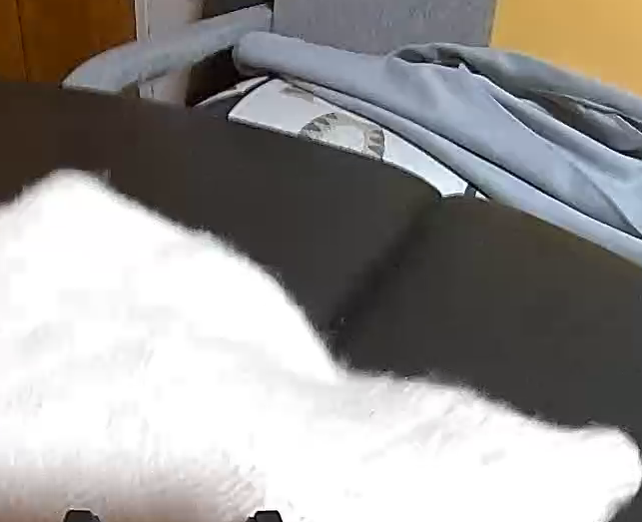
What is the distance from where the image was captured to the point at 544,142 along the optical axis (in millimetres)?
724

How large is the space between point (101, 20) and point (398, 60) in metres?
0.885

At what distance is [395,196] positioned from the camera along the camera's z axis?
0.440 meters

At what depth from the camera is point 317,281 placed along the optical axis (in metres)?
0.341

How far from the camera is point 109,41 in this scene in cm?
143.6

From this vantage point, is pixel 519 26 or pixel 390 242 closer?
pixel 390 242

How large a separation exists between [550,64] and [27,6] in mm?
1028

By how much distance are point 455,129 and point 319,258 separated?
44.7 centimetres

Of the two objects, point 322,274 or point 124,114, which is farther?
point 124,114

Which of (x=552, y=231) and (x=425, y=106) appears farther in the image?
(x=425, y=106)

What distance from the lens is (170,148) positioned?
47.0 centimetres

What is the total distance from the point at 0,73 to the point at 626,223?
117.3 cm

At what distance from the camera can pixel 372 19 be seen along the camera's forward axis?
37.79 inches

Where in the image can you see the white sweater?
(131, 386)

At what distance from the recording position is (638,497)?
0.802ft

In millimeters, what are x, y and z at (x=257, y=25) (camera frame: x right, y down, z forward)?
(-89, -403, 996)

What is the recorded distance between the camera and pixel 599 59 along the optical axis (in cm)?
82.7

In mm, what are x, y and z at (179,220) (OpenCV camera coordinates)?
(-87, -26, 379)
